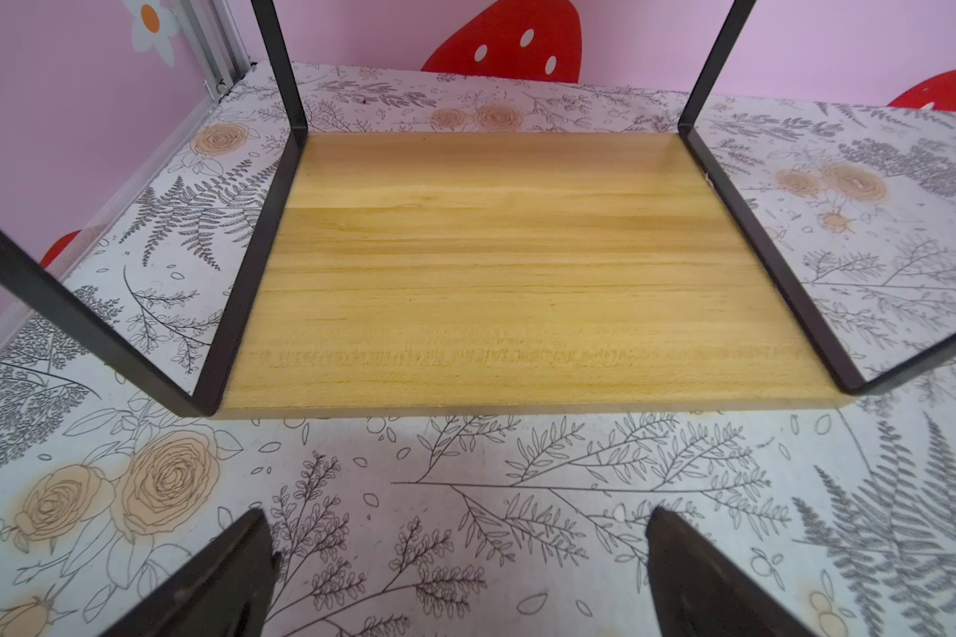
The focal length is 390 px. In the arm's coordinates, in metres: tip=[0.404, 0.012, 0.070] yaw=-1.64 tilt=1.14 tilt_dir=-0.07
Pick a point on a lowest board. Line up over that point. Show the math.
Lowest board: at (526, 273)
Going straight down, the gripper lands at: (468, 557)
Error right in the image ~ 0.033 m
Error up in the image ~ 0.122 m
Image right, in the arm's axes = (cos(yaw), sin(yaw)) = (cos(-1.64), sin(-1.64)) = (-0.069, -0.998)
Image up, in the arm's axes = (-sin(yaw), cos(yaw)) = (0.998, -0.069)
Move = error right * image right + error up * image up = 0.033 * (-0.069, -0.998) + 0.122 * (0.998, -0.069) = (0.119, -0.041) m
Target = tip + move = (0.404, 0.012) + (0.119, -0.041) = (0.523, -0.029) m
Distance to move = sqrt(0.119**2 + (-0.041)**2) = 0.126 m
Lined up before moving (within 0.02 m)? 0.126 >= 0.02, so no
